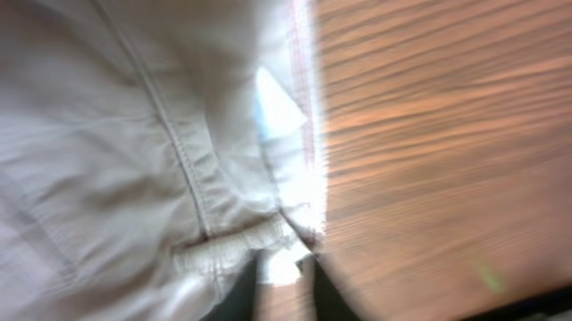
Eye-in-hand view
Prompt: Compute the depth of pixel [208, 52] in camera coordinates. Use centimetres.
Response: about 11.9 cm

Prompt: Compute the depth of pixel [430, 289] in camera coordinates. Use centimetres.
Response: about 30.4 cm

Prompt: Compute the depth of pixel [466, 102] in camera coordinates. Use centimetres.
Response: about 16.3 cm

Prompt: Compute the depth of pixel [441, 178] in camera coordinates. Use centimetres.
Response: about 19.9 cm

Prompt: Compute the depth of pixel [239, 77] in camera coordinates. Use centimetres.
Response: about 12.6 cm

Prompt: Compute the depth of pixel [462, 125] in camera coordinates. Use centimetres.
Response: about 17.3 cm

